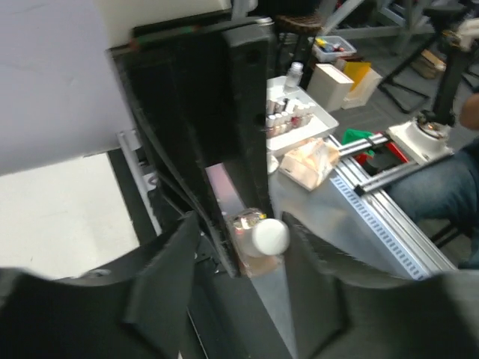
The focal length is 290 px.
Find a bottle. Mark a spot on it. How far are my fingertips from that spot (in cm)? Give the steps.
Where the fingertips would meet: pixel (237, 218), depth ≈ 14.9 cm
Bottle: pixel (295, 72), depth ≈ 89.0 cm
Forward = object depth − fingertip depth = 89.0 − 14.9 = 74.1 cm
Right of the fingertips ≈ 16.6 cm
Down from the fingertips ≈ -35.5 cm
Total distance = √(forward² + right² + down²) = √(74.1² + 16.6² + (-35.5)²) = 83.8 cm
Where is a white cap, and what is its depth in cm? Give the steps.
Position in the image: (270, 238)
Edge pixels: (270, 218), (270, 255)
Span in the image = 255 − 218 = 37 px
Real span ≈ 1.6 cm
Depth = focal length × real span ÷ span in the image = 290 × 1.6 ÷ 37 = 12.5 cm
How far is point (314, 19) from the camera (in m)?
1.758
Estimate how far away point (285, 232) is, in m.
0.126
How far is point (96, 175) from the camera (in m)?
0.666
